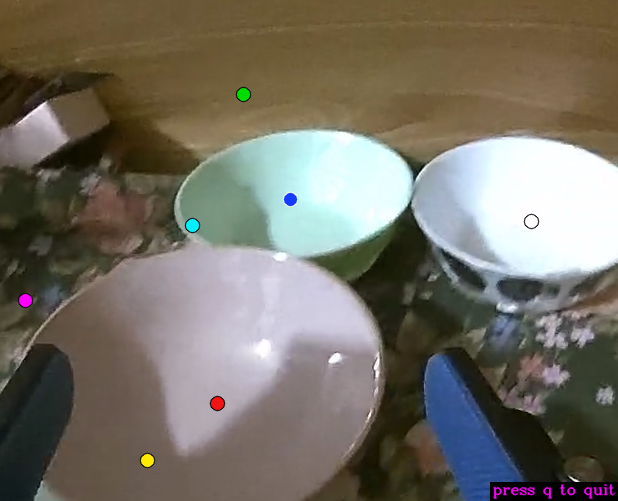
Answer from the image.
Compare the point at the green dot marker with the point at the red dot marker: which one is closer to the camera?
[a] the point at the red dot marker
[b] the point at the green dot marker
[a]
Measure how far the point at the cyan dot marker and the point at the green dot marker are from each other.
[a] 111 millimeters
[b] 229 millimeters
[a]
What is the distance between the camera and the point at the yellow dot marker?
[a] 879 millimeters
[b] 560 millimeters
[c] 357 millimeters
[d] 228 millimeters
[d]
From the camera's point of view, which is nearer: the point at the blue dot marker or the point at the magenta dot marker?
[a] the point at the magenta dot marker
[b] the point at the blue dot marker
[a]
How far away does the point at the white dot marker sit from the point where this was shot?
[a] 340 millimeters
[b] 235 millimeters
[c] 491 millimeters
[a]
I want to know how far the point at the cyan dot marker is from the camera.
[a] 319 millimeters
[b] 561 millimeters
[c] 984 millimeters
[a]
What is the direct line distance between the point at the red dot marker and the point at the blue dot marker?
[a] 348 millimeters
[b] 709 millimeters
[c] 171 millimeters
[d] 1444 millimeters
[c]
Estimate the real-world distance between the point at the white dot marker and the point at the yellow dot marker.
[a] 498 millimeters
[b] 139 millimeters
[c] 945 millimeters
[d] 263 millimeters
[d]
